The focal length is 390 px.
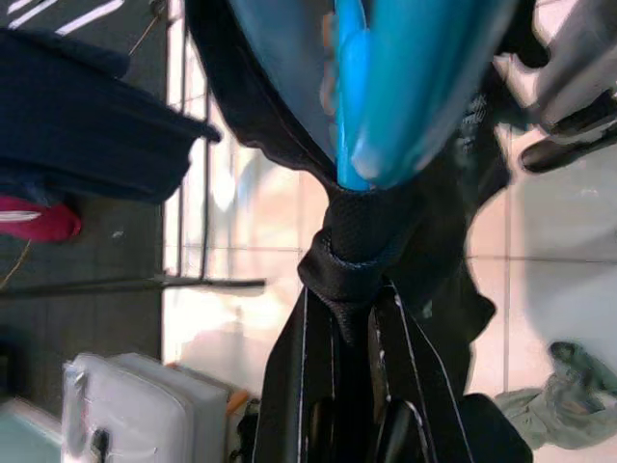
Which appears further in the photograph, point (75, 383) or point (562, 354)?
point (75, 383)

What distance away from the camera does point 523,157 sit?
0.83m

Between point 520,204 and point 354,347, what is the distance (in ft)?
2.91

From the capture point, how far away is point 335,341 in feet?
0.24

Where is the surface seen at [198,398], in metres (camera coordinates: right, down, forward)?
(-0.300, 0.451, 1.022)

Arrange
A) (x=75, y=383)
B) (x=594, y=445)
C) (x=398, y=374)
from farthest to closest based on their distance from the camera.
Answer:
(x=75, y=383), (x=594, y=445), (x=398, y=374)

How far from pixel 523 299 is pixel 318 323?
896 mm

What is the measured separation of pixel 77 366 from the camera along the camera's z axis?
3.673 feet

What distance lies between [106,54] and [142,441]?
90.9 cm

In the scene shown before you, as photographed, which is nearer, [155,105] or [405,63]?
[405,63]

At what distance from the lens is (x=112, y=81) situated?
84.1 centimetres

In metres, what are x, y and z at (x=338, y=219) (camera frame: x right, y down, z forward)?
(0.005, -0.002, 0.072)

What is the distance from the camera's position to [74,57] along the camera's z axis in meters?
0.78

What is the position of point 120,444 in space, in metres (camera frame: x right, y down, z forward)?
(-0.494, 0.560, 0.998)

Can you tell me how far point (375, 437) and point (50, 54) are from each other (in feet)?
3.10

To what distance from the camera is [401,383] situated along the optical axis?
67 mm

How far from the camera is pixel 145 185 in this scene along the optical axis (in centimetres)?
100.6

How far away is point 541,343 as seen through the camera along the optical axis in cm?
81.6

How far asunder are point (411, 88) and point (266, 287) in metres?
1.14

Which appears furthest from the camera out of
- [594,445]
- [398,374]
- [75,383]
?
[75,383]

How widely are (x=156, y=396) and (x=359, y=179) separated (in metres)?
1.10

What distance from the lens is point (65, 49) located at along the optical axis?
767 millimetres

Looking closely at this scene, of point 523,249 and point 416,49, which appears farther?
point 523,249
